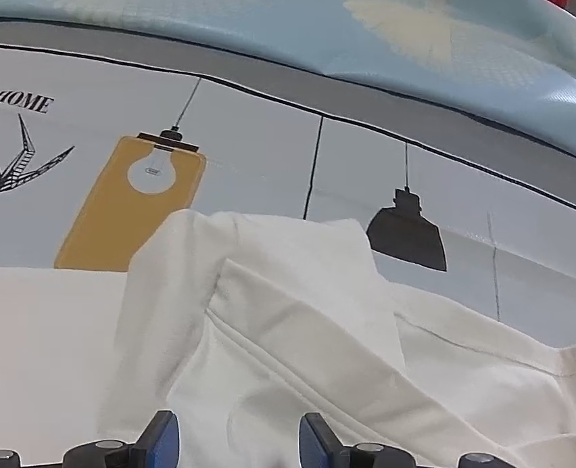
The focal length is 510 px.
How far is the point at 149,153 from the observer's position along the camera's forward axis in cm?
32.0

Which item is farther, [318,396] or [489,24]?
[489,24]

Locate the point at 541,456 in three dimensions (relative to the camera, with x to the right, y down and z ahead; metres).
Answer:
(0.141, 0.114, 0.230)

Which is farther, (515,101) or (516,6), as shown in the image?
(516,6)

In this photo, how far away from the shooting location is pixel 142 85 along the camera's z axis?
0.363 meters

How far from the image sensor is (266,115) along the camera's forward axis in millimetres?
371

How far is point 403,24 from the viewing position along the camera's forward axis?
46.3 centimetres

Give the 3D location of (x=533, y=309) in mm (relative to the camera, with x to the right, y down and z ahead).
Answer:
(170, 47, 318)

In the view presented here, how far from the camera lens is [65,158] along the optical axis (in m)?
0.302

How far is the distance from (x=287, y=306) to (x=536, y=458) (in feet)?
0.530

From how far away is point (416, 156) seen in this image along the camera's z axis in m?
0.386

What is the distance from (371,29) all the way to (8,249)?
36.6 cm

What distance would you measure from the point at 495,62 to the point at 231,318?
0.413 m

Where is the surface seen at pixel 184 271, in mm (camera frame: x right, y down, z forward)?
(-46, 16, 220)

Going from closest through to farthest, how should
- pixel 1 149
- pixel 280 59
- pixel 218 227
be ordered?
pixel 218 227 → pixel 1 149 → pixel 280 59

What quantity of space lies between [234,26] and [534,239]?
1.002 feet

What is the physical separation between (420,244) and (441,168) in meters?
0.089

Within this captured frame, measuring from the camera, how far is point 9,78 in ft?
1.118

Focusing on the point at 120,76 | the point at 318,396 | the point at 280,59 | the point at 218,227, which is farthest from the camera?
the point at 280,59

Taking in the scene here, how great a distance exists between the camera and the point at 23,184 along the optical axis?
0.282 meters

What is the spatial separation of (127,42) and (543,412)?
41.7 centimetres

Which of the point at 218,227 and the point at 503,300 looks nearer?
the point at 218,227

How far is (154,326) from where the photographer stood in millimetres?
209
